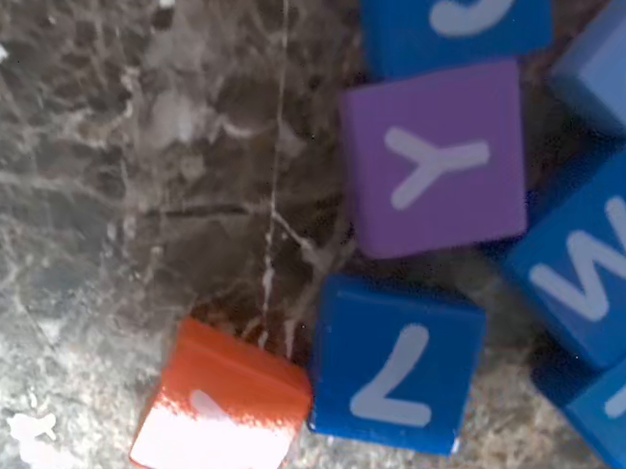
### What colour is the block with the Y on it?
Purple

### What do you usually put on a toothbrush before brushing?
Toothpaste

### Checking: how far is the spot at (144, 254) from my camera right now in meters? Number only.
0.140

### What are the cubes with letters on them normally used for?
Playing and learning letters

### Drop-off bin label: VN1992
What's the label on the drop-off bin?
The drop-off bin label is VN1992.

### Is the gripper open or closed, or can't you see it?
The gripper isn't visible in this photo, so I can't tell.

